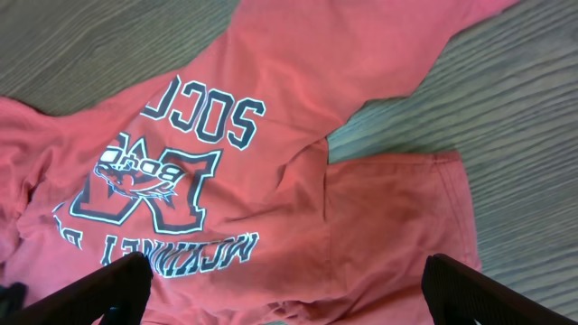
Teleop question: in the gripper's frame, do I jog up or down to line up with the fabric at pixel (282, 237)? down
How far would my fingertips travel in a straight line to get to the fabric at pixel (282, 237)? about 20.4 centimeters
